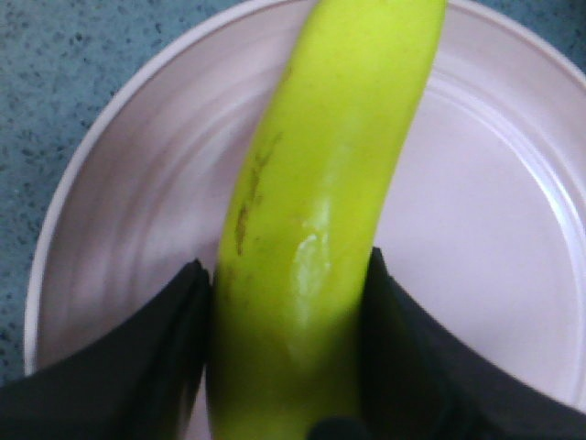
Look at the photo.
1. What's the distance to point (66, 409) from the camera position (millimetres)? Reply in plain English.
61mm from the camera.
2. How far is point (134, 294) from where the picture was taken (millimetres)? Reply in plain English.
137mm, roughly.
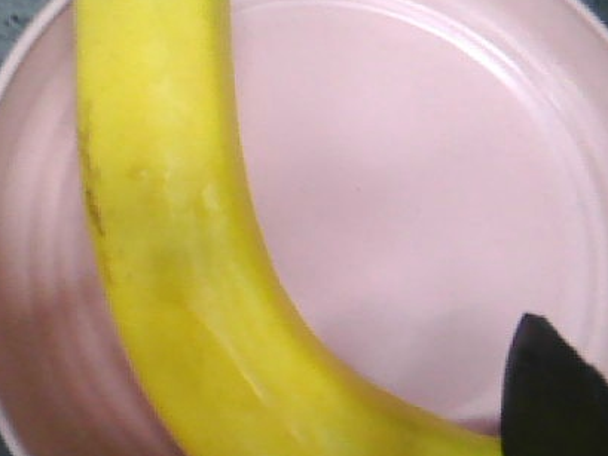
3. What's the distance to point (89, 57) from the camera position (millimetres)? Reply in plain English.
163mm from the camera.
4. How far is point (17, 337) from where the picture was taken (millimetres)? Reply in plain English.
171mm, roughly.
